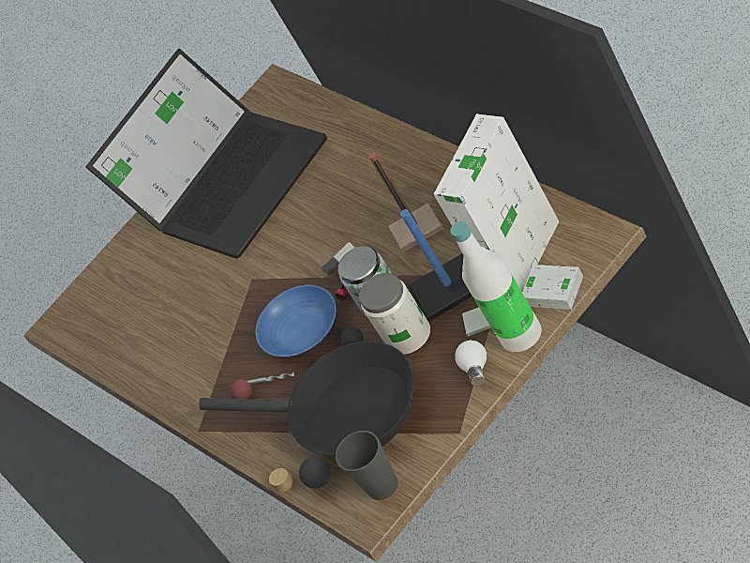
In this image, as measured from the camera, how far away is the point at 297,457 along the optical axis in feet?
13.399

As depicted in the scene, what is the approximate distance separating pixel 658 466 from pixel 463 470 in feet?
1.395

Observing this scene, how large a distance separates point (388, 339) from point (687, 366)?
0.869m

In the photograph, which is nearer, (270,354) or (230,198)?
(270,354)

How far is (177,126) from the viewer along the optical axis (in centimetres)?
459.6

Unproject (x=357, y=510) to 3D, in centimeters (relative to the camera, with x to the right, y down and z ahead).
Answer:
(-2.9, 38.9, 396.0)

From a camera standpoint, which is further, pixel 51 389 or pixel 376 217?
pixel 51 389

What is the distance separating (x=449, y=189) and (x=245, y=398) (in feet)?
1.905

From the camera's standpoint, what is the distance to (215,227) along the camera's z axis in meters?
4.503

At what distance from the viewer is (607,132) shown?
13.365ft

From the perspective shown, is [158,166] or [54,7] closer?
[158,166]

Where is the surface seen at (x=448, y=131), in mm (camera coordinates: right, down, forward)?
(145, -294, 4595)

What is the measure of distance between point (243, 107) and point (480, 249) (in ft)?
3.099

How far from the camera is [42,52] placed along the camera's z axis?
6255 mm

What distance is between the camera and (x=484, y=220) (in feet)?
13.016

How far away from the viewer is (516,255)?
407.0cm

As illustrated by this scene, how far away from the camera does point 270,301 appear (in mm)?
4291

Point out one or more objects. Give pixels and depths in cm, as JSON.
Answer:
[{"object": "bulb", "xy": [472, 360], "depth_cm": 400.2}, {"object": "ball", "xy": [240, 389], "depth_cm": 418.5}]
